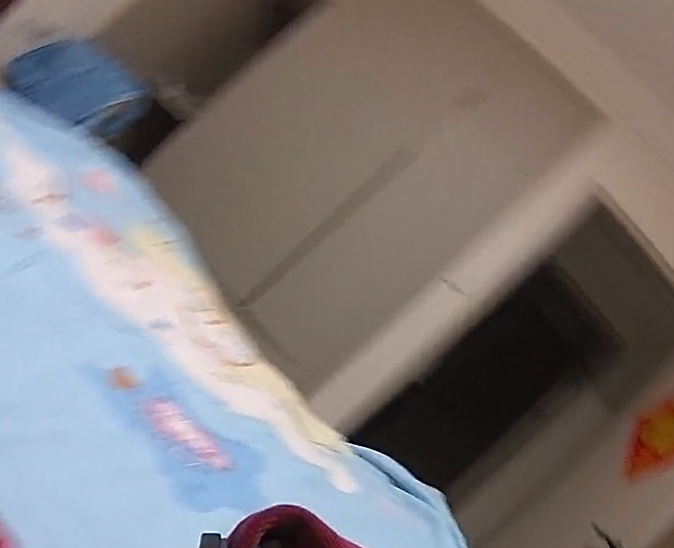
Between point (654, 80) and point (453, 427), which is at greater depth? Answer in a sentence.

Between point (453, 427) and point (654, 80), the one that lies farther from the camera is point (453, 427).

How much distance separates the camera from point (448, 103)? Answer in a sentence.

Seen from the camera, point (448, 103) lies at a depth of 3.0 m.

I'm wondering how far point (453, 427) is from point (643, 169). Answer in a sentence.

Measured in 3D, the distance from point (643, 169) to point (453, 427) is 2.2 m.

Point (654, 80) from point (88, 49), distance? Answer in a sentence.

The direct distance between point (654, 80) and point (88, 49) works out to 2.5 m.

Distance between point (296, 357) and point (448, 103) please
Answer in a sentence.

The actual distance between point (296, 357) and point (448, 103) is close to 1.4 m.

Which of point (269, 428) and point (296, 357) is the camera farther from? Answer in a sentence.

Of point (269, 428) and point (296, 357), the one sitting further away is point (296, 357).

